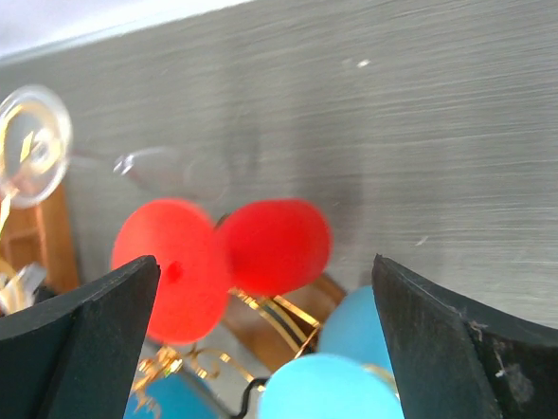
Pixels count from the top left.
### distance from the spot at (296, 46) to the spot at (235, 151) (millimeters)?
148 mm

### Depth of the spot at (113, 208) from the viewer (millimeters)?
567 mm

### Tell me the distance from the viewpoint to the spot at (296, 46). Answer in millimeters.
461 mm

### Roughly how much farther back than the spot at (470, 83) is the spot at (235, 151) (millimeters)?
100 mm

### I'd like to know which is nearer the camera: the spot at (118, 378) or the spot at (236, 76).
the spot at (118, 378)

